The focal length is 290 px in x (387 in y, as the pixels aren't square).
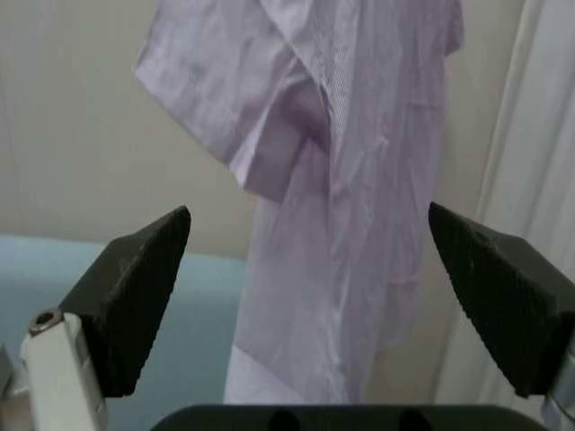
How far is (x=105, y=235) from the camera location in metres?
0.634

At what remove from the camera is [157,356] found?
584 millimetres

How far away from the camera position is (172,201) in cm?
62.5

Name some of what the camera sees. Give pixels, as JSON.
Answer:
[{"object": "shirt", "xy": [340, 135]}]
